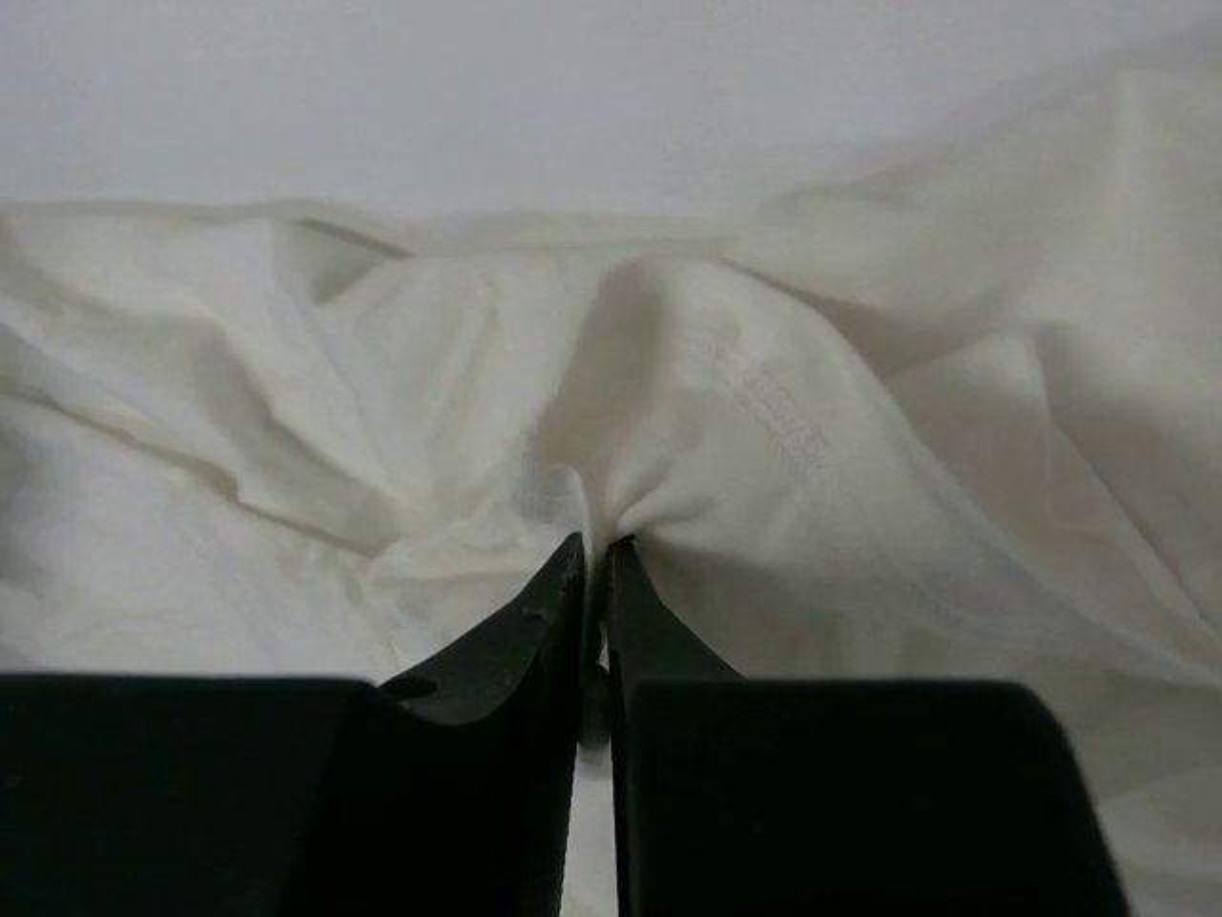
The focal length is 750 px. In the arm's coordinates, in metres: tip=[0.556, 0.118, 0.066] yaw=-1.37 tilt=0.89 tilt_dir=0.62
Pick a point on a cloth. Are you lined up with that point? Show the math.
Cloth: at (892, 415)
Spot straight below the gripper: (682, 518)
Offset right in the picture ≈ 0.051 m
Offset up in the picture ≈ 0.026 m
Picture right, in the arm's axes = (cos(yaw), sin(yaw)) = (cos(-1.37), sin(-1.37)) = (0.199, -0.980)
Picture up, in the arm's axes = (-sin(yaw), cos(yaw)) = (0.980, 0.199)
Move = offset right · picture right + offset up · picture up = 0.051 · (0.199, -0.980) + 0.026 · (0.980, 0.199) = (0.036, -0.045) m
New position = tip + move = (0.556, 0.118) + (0.036, -0.045) = (0.592, 0.073) m
Length of the move = √(0.036² + (-0.045)²) = 0.058 m
Lined up (within 0.02 m)? 0.058 ≥ 0.02, so no
